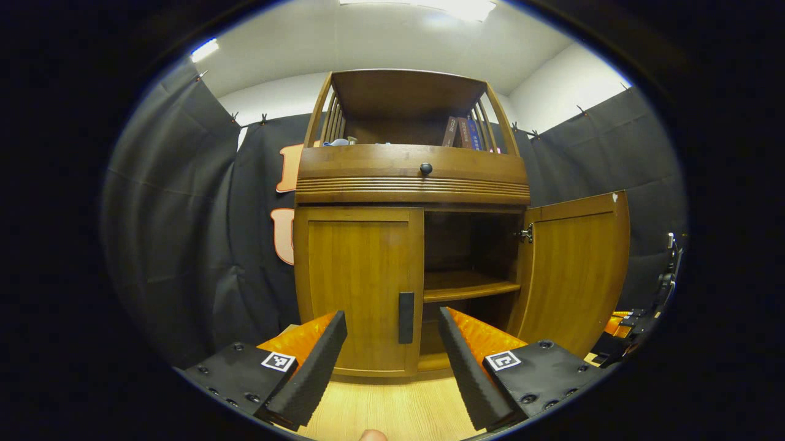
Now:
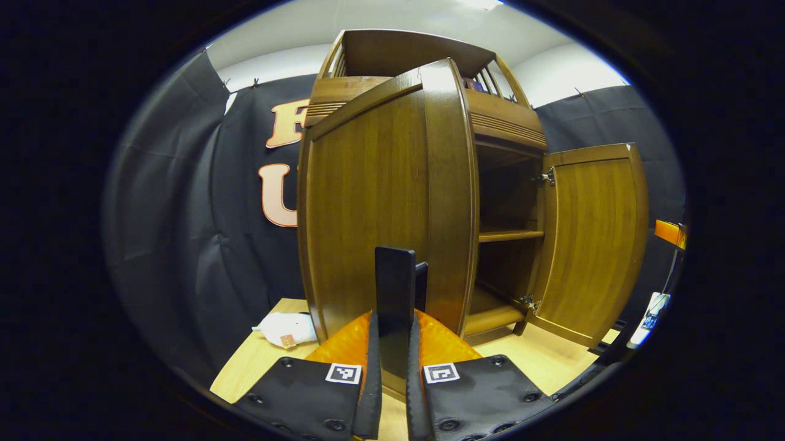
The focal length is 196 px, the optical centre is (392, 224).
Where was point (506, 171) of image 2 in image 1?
[494, 220]
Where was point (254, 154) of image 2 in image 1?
[266, 195]
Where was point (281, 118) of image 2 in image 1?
[288, 162]
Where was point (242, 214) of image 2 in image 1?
[257, 249]
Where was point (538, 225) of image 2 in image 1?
[517, 278]
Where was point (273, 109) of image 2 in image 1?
[281, 151]
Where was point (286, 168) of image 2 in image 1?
[293, 213]
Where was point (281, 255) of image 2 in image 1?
[292, 288]
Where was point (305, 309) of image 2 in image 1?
hidden
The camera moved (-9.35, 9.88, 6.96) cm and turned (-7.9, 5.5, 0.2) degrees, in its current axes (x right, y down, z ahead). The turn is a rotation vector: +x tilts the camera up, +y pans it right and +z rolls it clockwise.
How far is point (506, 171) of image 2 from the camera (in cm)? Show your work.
Same point in image 1: (494, 220)
Lens distortion: too large to triangulate
Depth by eye ≈ 53.7 cm
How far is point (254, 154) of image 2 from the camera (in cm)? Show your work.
Same point in image 1: (266, 195)
Lens distortion: too large to triangulate
Depth by eye ≈ 73.4 cm
